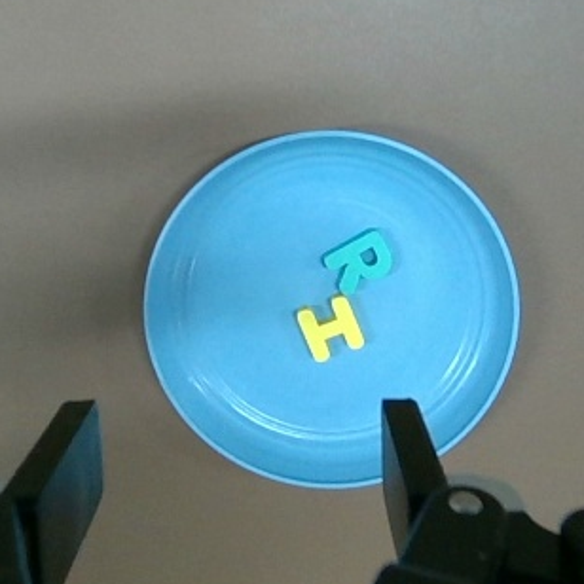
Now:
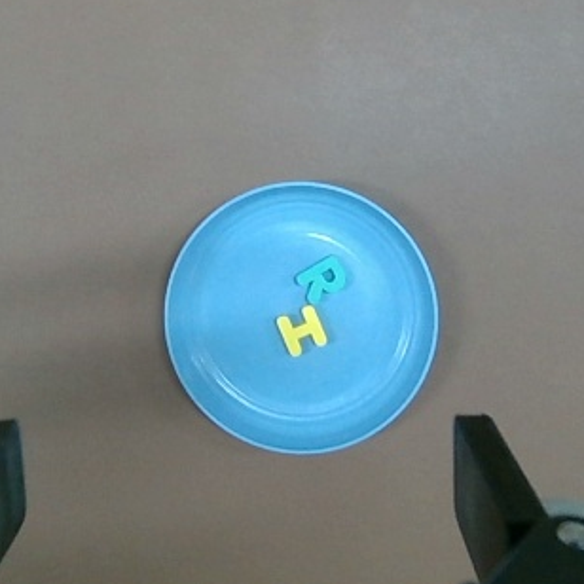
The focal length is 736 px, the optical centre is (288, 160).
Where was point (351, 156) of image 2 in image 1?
[404, 92]
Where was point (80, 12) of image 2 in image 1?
out of view
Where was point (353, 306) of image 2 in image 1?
[401, 296]
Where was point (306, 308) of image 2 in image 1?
[336, 299]
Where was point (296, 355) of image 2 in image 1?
[322, 360]
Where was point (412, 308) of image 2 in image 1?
[481, 301]
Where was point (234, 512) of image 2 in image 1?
[237, 547]
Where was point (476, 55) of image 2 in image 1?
out of view
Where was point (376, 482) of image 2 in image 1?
hidden
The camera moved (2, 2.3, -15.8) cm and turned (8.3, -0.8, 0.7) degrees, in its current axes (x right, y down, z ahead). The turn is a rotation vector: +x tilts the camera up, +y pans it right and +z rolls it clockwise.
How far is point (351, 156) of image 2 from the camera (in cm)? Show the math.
Same point in image 1: (404, 92)
Lens distortion: small
Corrected for the turn = (404, 92) rotated by (-8.3, 0.8, -0.7) degrees = (414, 197)
Shift in x = 414 - 351 = 63 px
Pixels from centre = 414 - 288 = 126 px
Depth = (focal length × move right - pixels from centre × move ahead) / shift = (736 × 2 - 126 × (-15.8)) / 63 = (1472 - (-1990.8)) / 63 = 3462.8 / 63 = 55.0 cm
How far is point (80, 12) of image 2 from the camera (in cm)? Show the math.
Same point in image 1: out of view, so can't triangulate
Depth by eye ≈ 56.0 cm
